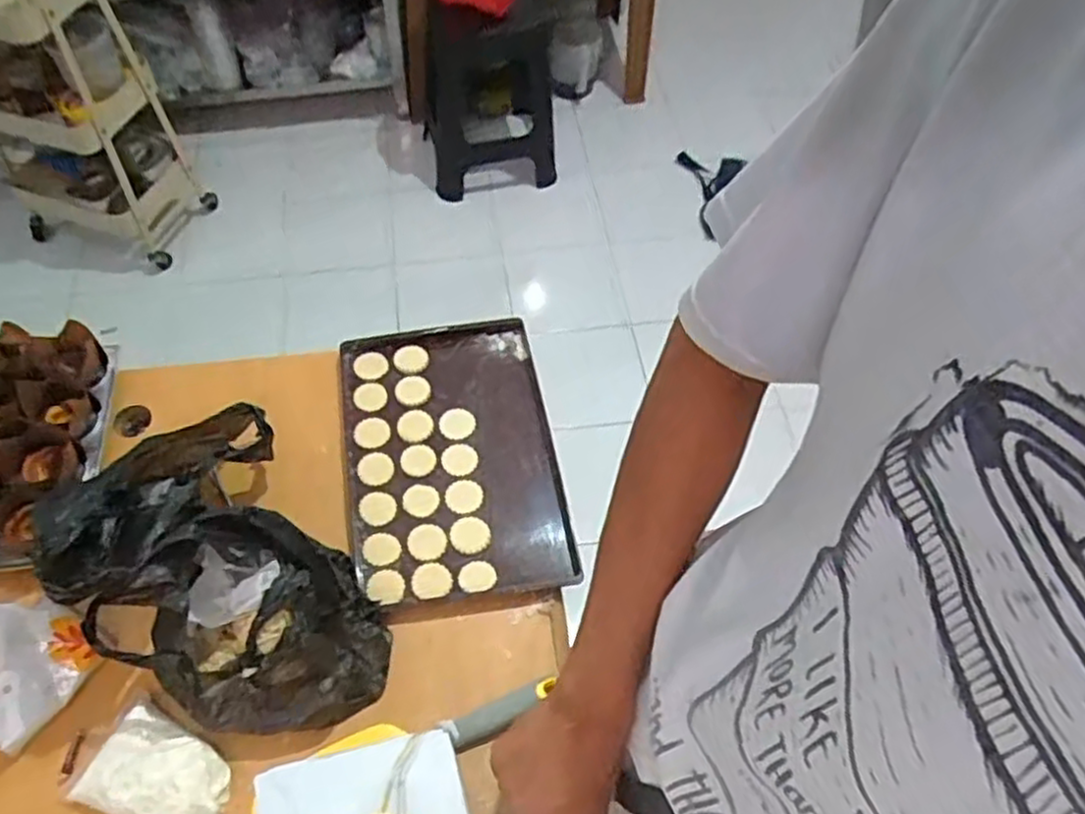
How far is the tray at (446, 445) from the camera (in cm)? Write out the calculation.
Endpoints: (424, 328), (460, 601)
Actual size ≈ 32.5 cm
Size in pixels = √((460 − 424)² + (601 − 328)²) = 275 px
Focal length ≈ 750 px
Depth = focal length × actual size ÷ size in pixels = 750 × 32.5 ÷ 275 = 88.6 cm
